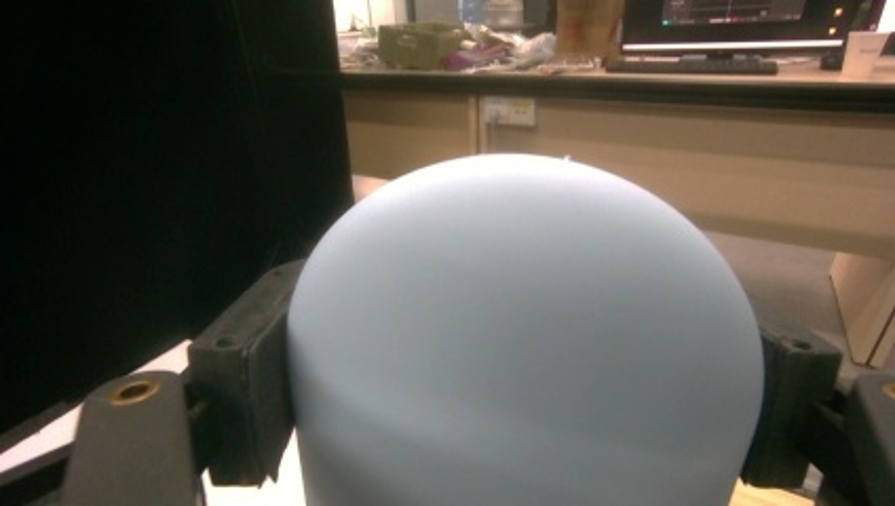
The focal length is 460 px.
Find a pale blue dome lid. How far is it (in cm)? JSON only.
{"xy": [526, 340], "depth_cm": 6.3}
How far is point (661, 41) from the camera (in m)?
1.500
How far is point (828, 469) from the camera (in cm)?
6.6
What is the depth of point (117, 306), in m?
1.127
